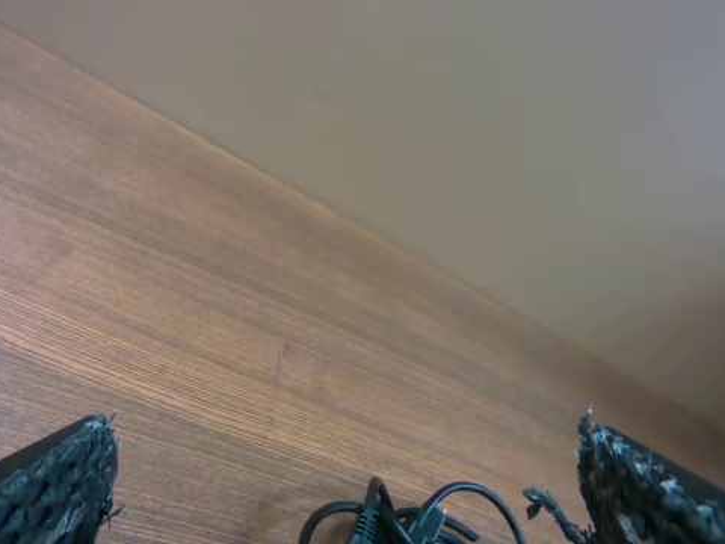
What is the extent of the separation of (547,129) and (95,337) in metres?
0.53

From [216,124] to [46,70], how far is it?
17.2 cm

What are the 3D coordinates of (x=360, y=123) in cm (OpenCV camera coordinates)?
(-0.3, -17.4, 57.5)

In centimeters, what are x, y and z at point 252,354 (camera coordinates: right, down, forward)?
(-7.8, 5.9, 34.9)

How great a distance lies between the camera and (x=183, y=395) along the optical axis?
0.29 metres

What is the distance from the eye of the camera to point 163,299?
0.34 m

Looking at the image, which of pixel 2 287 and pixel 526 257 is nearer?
pixel 2 287

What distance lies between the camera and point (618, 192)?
64.0 cm

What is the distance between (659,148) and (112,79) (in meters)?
0.65

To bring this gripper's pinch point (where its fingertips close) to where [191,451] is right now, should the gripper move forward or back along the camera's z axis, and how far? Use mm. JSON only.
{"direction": "forward", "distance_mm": 170}

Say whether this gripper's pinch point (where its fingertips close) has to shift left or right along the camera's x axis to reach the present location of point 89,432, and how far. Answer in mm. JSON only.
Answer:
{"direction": "left", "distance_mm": 46}

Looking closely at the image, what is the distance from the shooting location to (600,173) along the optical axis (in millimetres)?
624

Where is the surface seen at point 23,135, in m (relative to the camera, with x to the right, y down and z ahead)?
(-0.269, -0.108, 0.382)

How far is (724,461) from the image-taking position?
78.5 centimetres

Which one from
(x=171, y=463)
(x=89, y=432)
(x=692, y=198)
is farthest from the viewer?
(x=692, y=198)

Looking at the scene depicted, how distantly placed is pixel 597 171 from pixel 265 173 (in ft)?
1.37

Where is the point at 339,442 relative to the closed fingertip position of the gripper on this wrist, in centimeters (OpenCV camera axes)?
(-1.4, 8.2, 23.9)

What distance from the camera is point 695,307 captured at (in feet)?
2.48

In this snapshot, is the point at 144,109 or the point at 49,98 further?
the point at 144,109

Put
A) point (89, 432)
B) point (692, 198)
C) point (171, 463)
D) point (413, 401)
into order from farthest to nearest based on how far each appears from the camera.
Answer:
point (692, 198) > point (413, 401) > point (171, 463) > point (89, 432)

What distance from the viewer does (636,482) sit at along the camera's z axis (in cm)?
7.9

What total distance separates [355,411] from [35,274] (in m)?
0.23

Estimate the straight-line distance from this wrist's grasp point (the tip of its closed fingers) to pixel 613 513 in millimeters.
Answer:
48

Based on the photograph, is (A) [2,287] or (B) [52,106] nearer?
(A) [2,287]

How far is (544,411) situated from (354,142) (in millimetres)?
378

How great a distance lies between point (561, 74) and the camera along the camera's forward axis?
55.5 cm

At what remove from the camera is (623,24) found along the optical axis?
1.736 ft
